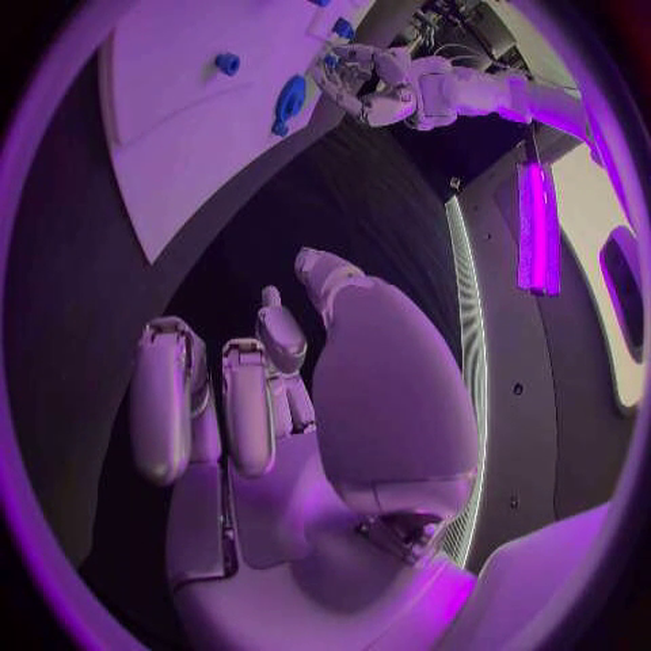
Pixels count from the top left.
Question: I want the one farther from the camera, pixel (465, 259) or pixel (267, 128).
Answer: pixel (465, 259)

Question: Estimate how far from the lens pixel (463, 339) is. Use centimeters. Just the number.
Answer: 164

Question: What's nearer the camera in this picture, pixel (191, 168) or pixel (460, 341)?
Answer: pixel (191, 168)

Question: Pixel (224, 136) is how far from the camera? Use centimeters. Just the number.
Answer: 14

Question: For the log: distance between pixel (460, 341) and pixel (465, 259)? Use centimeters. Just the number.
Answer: 94

